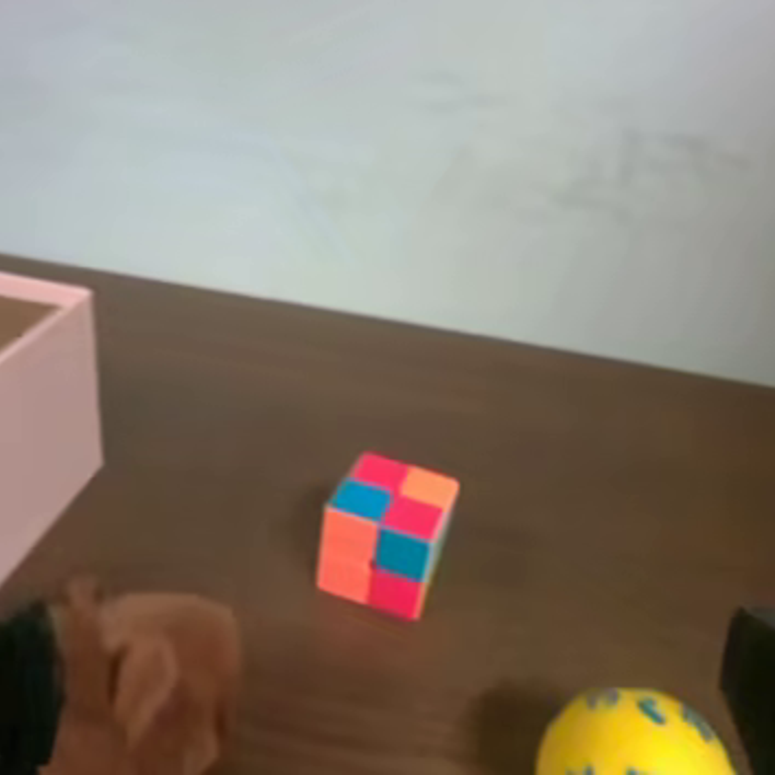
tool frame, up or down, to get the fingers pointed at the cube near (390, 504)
down
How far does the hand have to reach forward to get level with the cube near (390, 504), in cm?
19.5
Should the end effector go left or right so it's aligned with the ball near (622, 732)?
right
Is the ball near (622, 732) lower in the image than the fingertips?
yes
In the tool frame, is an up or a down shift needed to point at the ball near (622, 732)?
down
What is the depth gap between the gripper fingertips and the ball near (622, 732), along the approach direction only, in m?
0.082
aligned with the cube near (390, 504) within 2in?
no
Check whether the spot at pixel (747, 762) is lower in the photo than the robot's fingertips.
yes
